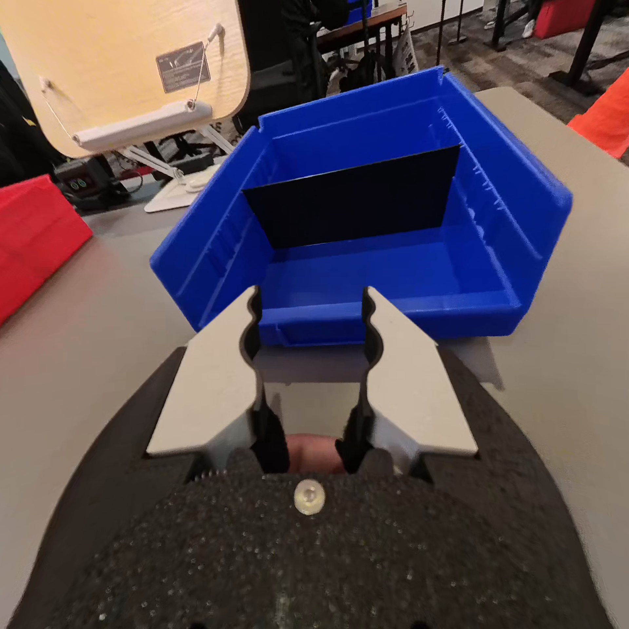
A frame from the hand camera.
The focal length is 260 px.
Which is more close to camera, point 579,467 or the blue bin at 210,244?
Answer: point 579,467
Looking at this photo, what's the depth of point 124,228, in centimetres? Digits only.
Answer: 48.3
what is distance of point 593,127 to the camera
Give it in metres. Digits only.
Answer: 1.265
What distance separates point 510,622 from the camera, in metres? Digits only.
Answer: 0.037
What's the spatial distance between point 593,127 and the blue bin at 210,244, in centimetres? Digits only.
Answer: 195.8
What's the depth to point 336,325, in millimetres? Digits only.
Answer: 166
